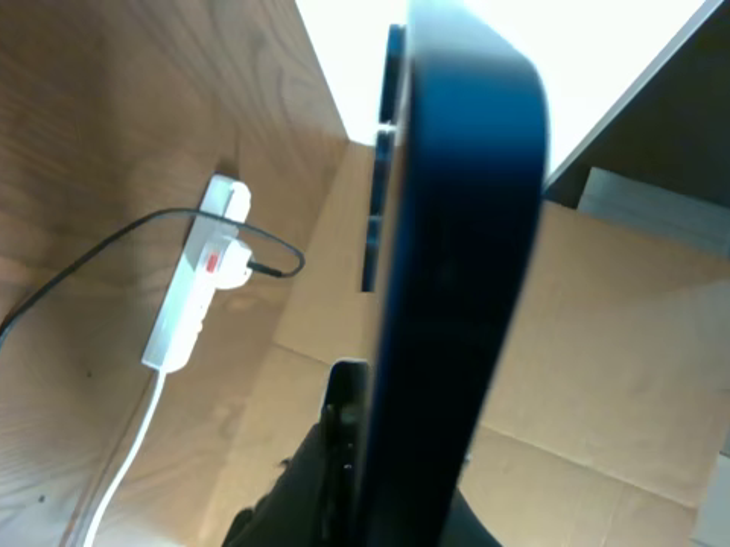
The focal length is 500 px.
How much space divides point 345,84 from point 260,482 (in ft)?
2.27

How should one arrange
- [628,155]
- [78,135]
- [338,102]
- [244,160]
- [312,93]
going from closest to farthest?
[78,135] → [244,160] → [312,93] → [338,102] → [628,155]

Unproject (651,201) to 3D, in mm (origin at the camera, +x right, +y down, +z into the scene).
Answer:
(520, -131, 885)

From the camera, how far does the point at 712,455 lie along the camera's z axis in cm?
77.6

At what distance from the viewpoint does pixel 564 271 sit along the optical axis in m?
0.85

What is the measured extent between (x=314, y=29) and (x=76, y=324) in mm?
429

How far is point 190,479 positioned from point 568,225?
74.4 cm

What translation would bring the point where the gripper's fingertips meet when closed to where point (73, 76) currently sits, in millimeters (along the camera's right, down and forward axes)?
(-176, -153, 202)

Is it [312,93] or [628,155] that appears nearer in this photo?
[312,93]

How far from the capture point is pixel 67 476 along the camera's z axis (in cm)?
44.4

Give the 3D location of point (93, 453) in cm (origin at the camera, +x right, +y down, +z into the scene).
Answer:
(-25.9, 17.2, 47.1)

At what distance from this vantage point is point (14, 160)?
27.8cm

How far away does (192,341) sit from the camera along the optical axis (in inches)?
20.94

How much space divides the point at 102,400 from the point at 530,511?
684 millimetres

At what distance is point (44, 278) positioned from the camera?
13.12 inches

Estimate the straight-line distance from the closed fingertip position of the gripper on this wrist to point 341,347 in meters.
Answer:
0.81

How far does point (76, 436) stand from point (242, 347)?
344 mm

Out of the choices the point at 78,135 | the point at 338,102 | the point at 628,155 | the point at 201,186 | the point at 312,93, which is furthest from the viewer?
the point at 628,155

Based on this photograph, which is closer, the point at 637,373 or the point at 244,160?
the point at 244,160

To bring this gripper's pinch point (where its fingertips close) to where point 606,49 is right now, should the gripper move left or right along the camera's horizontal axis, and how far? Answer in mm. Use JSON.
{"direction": "right", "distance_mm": 231}

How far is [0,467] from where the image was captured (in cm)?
35.6

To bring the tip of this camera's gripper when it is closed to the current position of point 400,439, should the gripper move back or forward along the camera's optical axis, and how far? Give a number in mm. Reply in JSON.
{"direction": "back", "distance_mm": 44}

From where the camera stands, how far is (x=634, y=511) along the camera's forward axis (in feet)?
2.57

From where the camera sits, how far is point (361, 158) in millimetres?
931

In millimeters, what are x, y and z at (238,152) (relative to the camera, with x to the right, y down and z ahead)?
(-138, -132, 539)

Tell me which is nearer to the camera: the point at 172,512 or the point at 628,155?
the point at 172,512

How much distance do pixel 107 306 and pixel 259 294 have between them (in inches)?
14.06
